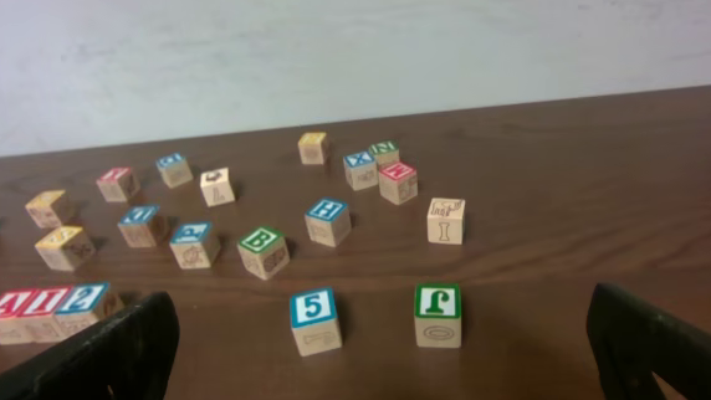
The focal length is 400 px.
The real width of the pale picture cube near (261,245) is roughly 40 millimetres.
Looking through the camera, the pale picture cube near (261,245) is about 338 millimetres away.
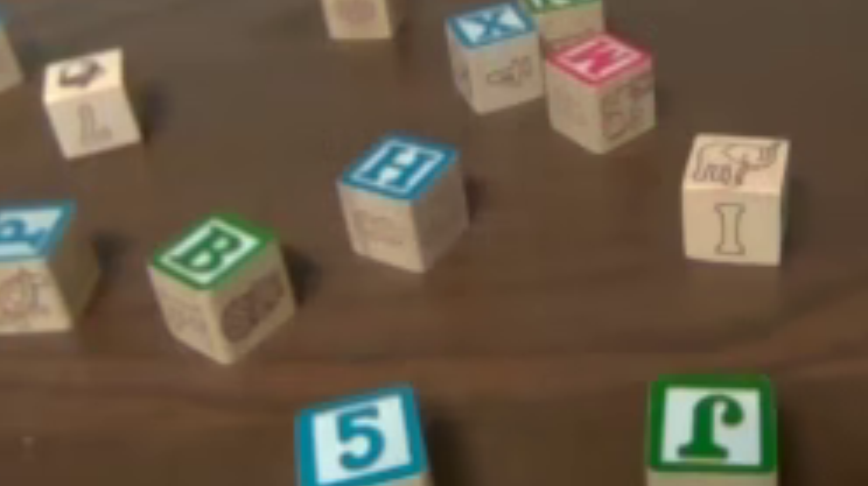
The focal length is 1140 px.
Looking through the camera, the pale picture cube near (215,267) is about 338 millimetres away.
